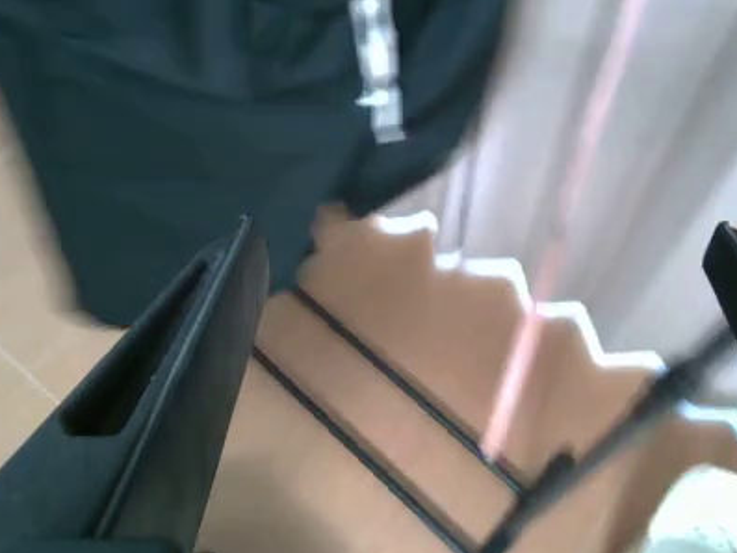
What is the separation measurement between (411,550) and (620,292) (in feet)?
2.27

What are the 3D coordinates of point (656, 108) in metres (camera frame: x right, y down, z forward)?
(0.453, -0.265, 0.891)

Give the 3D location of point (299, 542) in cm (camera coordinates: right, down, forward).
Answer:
(-13.0, 51.9, 118.5)

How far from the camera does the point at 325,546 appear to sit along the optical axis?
1.18 m

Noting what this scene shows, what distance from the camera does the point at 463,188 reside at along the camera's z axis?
1.32 metres

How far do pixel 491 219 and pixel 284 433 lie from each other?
0.66 metres

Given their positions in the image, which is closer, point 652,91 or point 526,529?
point 652,91

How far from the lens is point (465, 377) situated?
4.482 ft

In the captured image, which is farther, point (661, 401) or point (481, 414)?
point (481, 414)

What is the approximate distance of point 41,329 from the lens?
142.6 cm

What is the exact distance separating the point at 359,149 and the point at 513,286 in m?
0.90

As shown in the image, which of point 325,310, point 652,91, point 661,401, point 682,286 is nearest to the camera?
point 661,401

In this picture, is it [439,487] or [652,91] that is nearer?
[652,91]

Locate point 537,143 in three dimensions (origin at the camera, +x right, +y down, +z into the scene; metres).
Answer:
(0.329, -0.258, 1.131)

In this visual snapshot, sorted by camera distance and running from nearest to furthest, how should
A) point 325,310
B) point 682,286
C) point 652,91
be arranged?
point 652,91, point 682,286, point 325,310

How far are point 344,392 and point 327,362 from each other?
0.08m

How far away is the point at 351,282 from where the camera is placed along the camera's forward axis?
59.26 inches

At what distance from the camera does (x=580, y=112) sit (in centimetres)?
97.7

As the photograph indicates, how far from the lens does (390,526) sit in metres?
1.20

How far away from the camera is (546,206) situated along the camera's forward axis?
1.23 metres

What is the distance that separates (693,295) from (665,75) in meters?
0.48

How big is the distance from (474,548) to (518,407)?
0.32 metres

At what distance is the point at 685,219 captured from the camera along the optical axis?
983mm
